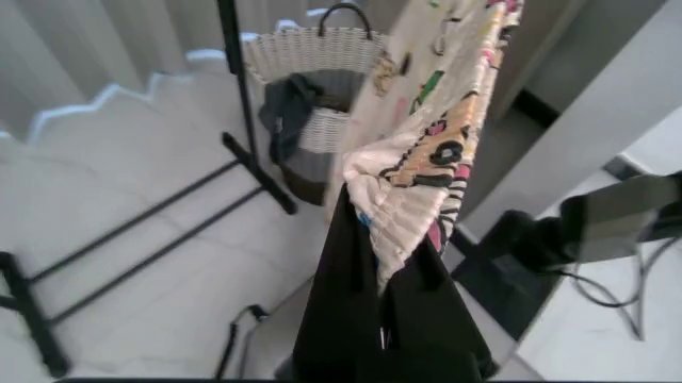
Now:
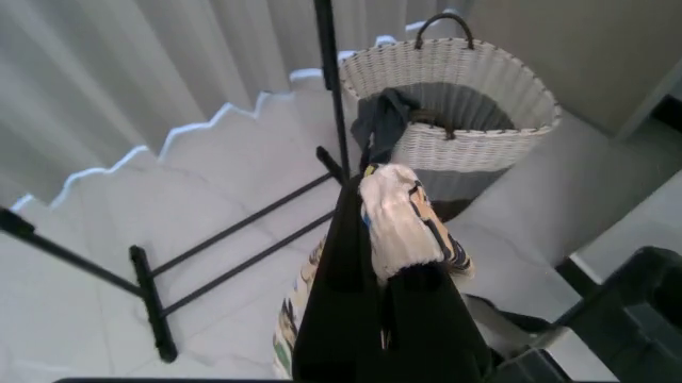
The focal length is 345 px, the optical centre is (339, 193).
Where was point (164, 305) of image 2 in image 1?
[50, 315]
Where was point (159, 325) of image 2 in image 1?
[45, 338]
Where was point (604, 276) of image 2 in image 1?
[480, 236]
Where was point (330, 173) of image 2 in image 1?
[238, 160]
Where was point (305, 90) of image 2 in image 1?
[205, 73]
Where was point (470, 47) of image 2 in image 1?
[369, 37]
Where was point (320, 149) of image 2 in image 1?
[225, 135]
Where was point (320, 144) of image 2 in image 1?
[224, 129]
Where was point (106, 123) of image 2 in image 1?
out of view
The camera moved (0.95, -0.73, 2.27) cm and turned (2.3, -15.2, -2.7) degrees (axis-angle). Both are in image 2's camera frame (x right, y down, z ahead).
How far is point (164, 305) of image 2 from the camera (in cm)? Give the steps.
In image 1: (50, 315)
Lens distortion: small
Corrected for the turn = (50, 315) rotated by (-2.3, 15.2, 2.7) degrees = (173, 300)
Parallax in x = 173 - 164 = 9 px, too small to triangulate
Depth by eye ≈ 102.2 cm
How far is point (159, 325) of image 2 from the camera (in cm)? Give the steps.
In image 1: (45, 338)
Lens distortion: small
Corrected for the turn = (45, 338) rotated by (-2.3, 15.2, 2.7) degrees = (168, 319)
Parallax in x = 168 - 159 = 9 px, too small to triangulate
Depth by eye ≈ 96.2 cm
